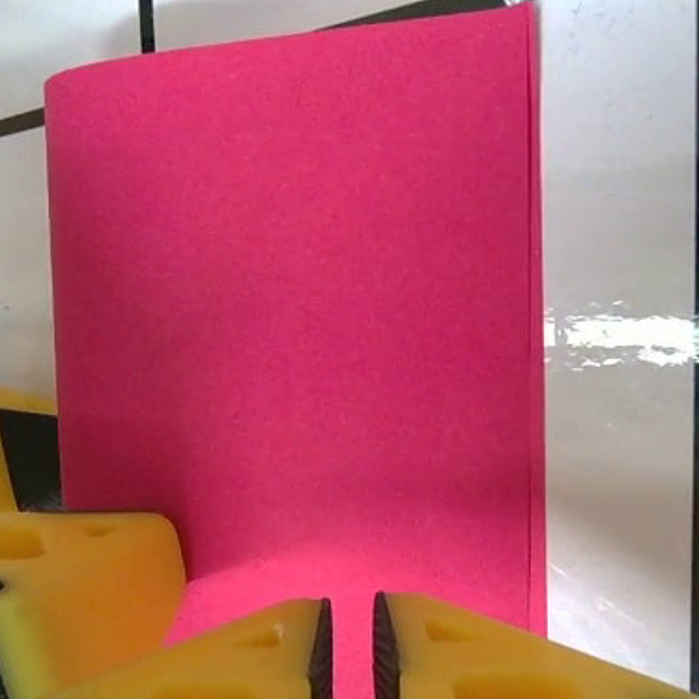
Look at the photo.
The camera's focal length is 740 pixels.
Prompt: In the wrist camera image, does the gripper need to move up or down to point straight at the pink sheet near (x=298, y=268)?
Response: Up.

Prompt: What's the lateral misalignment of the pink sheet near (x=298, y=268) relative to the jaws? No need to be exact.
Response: 8 millimeters to the left.

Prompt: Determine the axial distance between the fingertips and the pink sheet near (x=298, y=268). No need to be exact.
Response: Approx. 41 millimeters.

